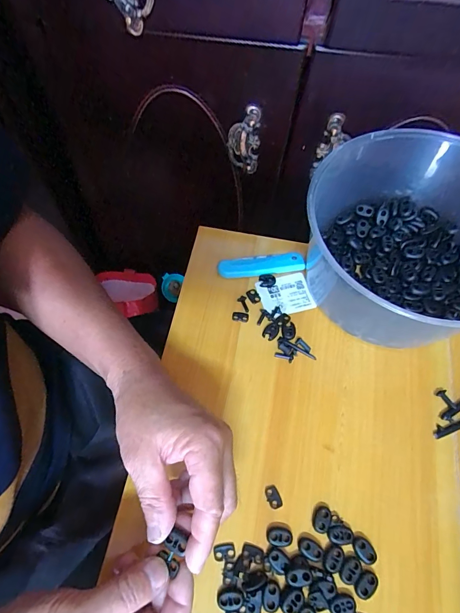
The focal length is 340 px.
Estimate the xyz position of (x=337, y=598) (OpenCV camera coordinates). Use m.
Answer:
(0.086, 0.236, 0.251)

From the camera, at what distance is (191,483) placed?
8.38 inches

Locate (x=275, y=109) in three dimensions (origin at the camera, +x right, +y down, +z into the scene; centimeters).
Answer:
(5.0, -22.2, 44.6)

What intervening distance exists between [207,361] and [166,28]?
34.3cm

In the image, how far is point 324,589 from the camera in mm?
252

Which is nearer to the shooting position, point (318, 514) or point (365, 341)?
point (318, 514)

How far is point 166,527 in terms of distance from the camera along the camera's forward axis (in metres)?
0.21

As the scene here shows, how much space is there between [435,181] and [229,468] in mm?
389

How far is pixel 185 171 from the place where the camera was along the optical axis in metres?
0.57

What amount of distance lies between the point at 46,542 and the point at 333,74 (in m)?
0.57

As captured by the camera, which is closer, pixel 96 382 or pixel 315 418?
pixel 315 418

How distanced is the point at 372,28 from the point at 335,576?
49.0 centimetres

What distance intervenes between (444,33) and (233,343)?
1.122 feet

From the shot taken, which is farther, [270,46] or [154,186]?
[154,186]

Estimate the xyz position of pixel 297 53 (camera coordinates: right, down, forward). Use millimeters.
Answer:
(66, -251, 400)

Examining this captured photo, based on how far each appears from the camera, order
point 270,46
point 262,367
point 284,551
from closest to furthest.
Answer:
point 284,551
point 262,367
point 270,46

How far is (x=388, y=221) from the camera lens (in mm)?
436

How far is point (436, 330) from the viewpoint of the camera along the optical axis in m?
0.34

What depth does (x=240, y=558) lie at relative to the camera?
0.26 metres

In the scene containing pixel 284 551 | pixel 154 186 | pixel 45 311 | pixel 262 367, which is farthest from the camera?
pixel 154 186

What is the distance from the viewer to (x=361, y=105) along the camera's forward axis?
0.44 m

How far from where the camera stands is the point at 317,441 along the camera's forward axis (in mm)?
320

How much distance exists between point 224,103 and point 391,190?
224 millimetres
